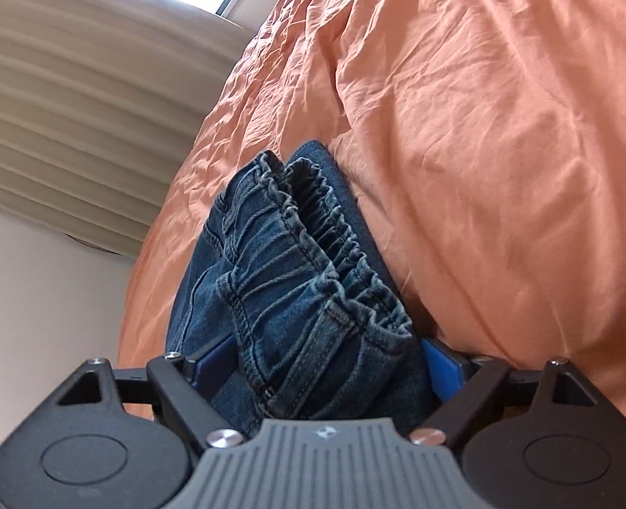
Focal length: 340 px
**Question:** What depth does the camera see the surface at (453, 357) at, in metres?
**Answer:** 0.096 m

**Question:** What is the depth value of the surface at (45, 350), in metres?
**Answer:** 1.186 m

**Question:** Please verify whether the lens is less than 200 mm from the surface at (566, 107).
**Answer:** yes

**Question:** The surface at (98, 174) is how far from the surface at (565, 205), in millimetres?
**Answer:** 1893 mm

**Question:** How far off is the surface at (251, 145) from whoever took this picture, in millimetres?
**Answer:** 358 mm

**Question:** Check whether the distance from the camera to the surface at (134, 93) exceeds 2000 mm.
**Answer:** no

